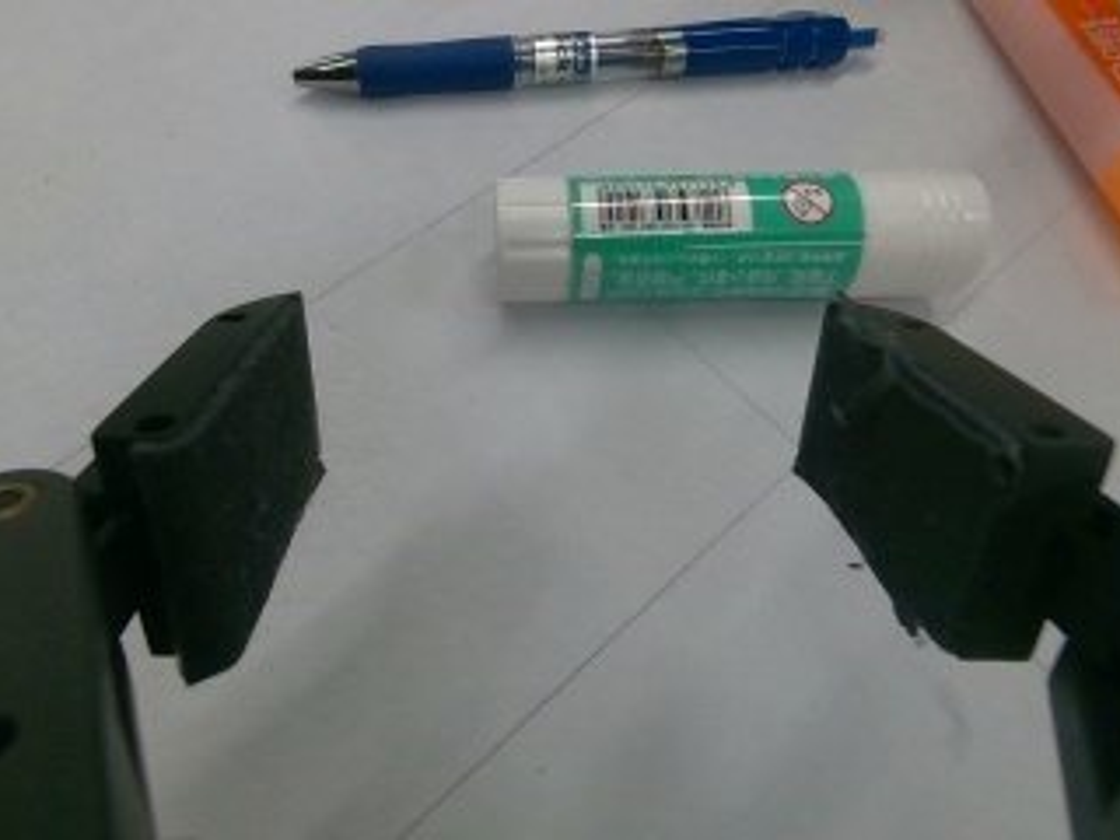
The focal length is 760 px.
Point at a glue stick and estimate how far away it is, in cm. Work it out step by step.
Location: (785, 236)
Edge pixels: (497, 240), (987, 232)
Size in the image = sqrt((987 - 497)**2 + (240 - 232)**2) = 490 px
Real size ~ 9.5 cm
Distance = focal length * real size / size in the image = 760 * 9.5 / 490 = 14.7 cm
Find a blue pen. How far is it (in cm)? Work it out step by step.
Location: (796, 43)
Edge pixels: (295, 77), (875, 37)
Size in the image = sqrt((875 - 295)**2 + (77 - 37)**2) = 581 px
Real size ~ 14.7 cm
Distance = focal length * real size / size in the image = 760 * 14.7 / 581 = 19.2 cm
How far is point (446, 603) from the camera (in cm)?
13.6
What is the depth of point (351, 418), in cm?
15.2
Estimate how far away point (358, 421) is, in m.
0.152
